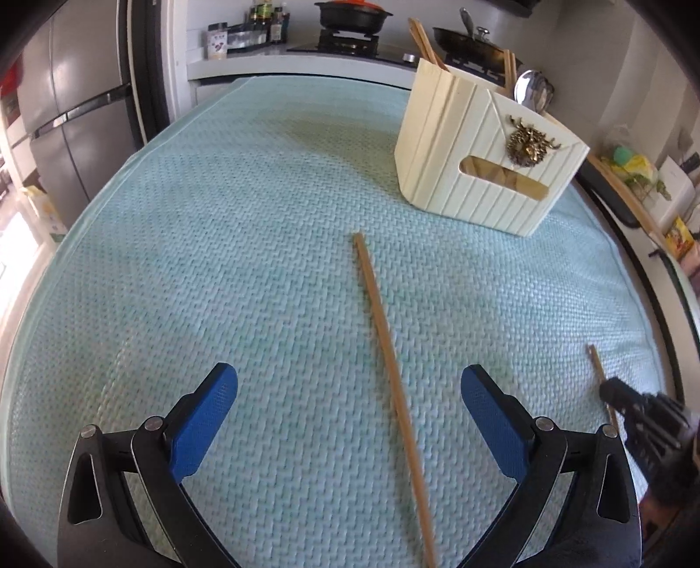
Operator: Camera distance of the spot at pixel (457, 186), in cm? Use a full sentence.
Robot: In this image, the depth of the spot at pixel (457, 186) is roughly 20.2 centimetres.
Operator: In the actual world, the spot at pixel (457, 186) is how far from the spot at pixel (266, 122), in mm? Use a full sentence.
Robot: Taking depth into account, the spot at pixel (457, 186) and the spot at pixel (266, 122) are 266 millimetres apart.
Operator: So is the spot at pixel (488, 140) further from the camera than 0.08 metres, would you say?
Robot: yes
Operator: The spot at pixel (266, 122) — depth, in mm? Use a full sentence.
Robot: From the lens, the spot at pixel (266, 122) is about 303 millimetres away.
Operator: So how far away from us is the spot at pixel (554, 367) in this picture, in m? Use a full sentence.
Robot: From the viewpoint of this photo, the spot at pixel (554, 367) is 0.157 metres away.
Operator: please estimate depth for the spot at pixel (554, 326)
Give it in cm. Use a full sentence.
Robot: The spot at pixel (554, 326) lies at roughly 17.9 centimetres from the camera.
